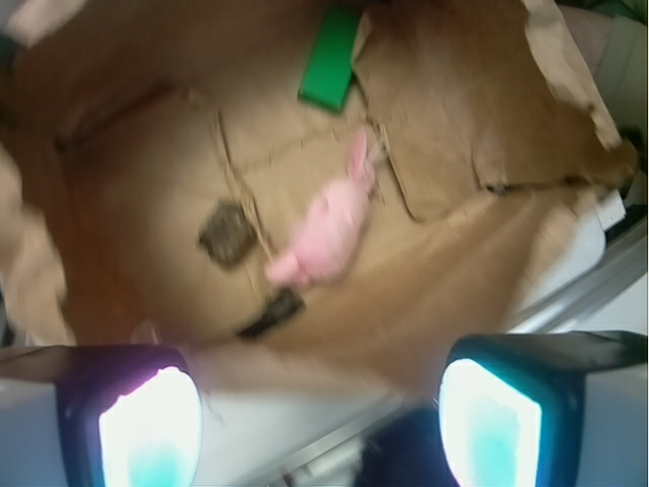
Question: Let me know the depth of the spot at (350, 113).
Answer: From where the picture was taken, the spot at (350, 113) is about 24.0 centimeters away.

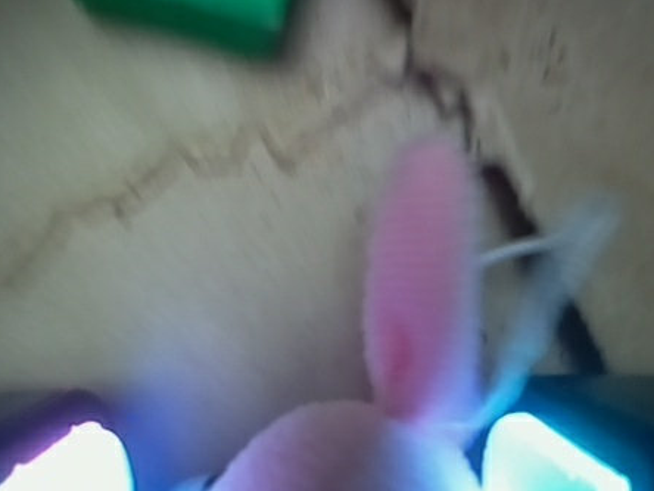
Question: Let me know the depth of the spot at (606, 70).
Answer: From where the picture was taken, the spot at (606, 70) is about 9.4 centimeters away.

